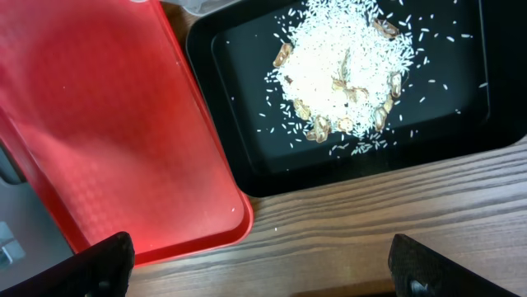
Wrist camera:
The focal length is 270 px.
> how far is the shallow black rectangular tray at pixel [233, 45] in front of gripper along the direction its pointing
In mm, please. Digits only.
226
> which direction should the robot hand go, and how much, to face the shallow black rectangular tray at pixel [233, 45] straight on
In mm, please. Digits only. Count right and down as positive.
[-30, -52]
